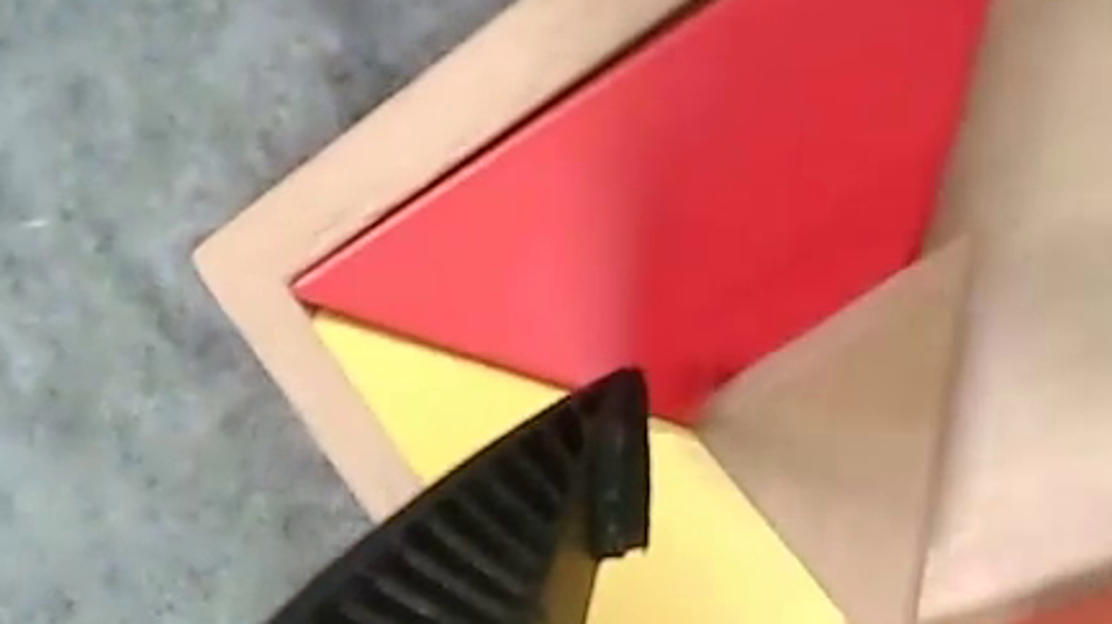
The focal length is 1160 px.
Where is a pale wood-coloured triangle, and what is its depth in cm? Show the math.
Pixel: (830, 432)
Edge pixels: (703, 418), (940, 459)
Apparent span = √((940 − 703)² + (459 − 418)²) = 241 px
True span ≈ 2.7 cm
Distance from the camera = focal length × true span ÷ apparent span = 1160 × 2.7 ÷ 241 = 13.0 cm
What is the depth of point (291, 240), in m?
0.140
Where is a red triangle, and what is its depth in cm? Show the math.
Pixel: (740, 175)
Edge pixels: (664, 35), (844, 301)
Apparent span = √((844 − 664)² + (301 − 35)²) = 321 px
True span ≈ 3.5 cm
Distance from the camera = focal length × true span ÷ apparent span = 1160 × 3.5 ÷ 321 = 12.6 cm
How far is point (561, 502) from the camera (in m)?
0.105
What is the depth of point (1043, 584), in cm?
13.6
